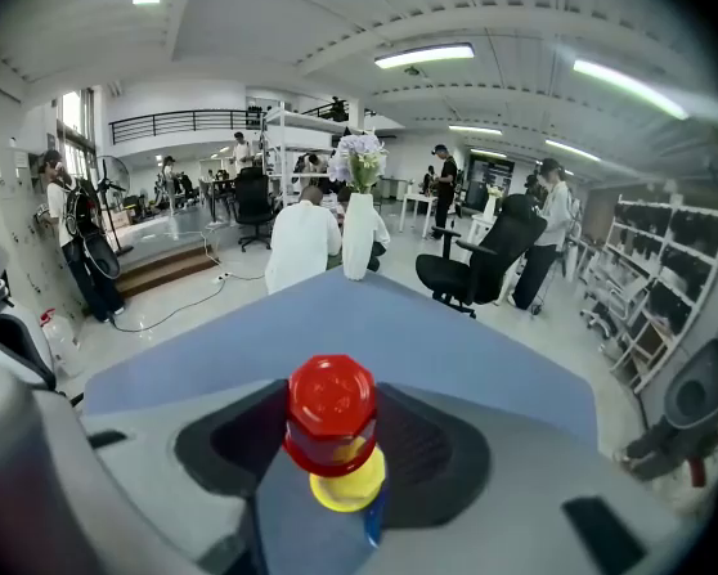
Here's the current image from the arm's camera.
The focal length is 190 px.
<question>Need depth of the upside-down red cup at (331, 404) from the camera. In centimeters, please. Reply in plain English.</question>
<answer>Close to 8.8cm.</answer>
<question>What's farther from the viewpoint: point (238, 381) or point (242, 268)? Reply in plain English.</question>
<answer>That would be point (242, 268).</answer>
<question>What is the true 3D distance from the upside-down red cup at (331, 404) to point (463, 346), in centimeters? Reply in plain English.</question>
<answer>My estimate is 33.5cm.</answer>
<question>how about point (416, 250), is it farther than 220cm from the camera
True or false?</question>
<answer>True.</answer>
